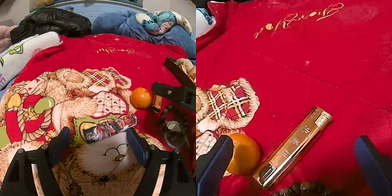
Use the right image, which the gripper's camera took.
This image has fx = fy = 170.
Input: Set the gripper width for the gold lighter located at x=294, y=149: how wide is it (centimetres)? Leave out the unit.
Output: 1.7
Input: How far do you reckon the tangerine located at x=244, y=153 is from the red blanket located at x=349, y=57 (centimetres)? Leave out the unit.
Output: 15.3
Input: So how far away from us is the tangerine located at x=244, y=153 in this picture (centimetres)? Leave out the unit.
Output: 12.8
